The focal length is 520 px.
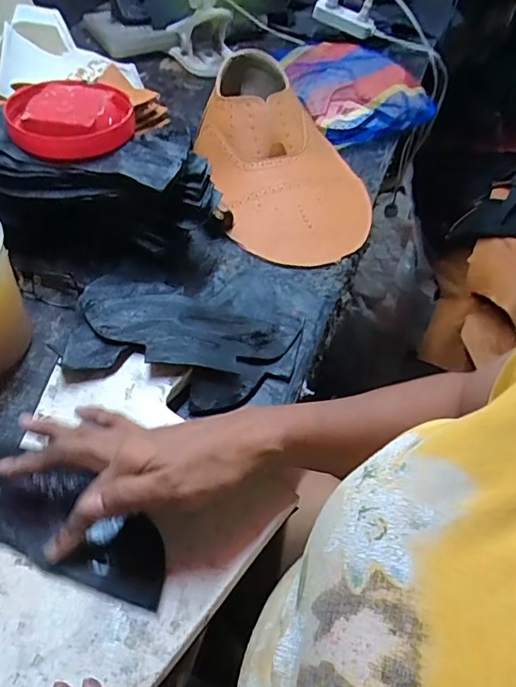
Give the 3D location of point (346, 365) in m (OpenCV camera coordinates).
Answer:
(0.197, 0.055, 1.201)

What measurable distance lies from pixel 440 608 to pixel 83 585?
0.224 meters

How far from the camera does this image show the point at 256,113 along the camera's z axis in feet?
2.081

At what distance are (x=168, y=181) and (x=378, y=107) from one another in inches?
15.72

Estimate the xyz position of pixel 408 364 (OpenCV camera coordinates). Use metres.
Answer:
(0.359, 0.058, 1.298)

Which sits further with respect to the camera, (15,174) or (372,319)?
(372,319)

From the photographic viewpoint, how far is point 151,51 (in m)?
0.924

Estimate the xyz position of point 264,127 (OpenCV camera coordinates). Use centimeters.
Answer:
(0.4, -24.6, 63.5)

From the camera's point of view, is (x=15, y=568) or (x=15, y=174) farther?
(x=15, y=174)

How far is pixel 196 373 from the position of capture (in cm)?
44.0

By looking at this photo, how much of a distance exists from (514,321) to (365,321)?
0.387 metres

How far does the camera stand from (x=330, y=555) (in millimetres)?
231

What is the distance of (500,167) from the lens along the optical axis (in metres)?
1.656

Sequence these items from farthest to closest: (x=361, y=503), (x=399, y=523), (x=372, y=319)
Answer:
1. (x=372, y=319)
2. (x=361, y=503)
3. (x=399, y=523)

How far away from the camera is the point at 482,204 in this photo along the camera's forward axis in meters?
1.038

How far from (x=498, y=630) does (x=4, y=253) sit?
0.412 metres

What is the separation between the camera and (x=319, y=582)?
22.9 cm

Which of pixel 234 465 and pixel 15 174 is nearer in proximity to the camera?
pixel 234 465

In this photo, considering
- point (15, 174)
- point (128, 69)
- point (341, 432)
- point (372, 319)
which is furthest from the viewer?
point (372, 319)

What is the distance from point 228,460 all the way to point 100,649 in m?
0.138

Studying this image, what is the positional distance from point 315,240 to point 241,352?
0.615 feet

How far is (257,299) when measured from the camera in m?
0.533

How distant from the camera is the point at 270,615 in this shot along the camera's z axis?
31.3 centimetres
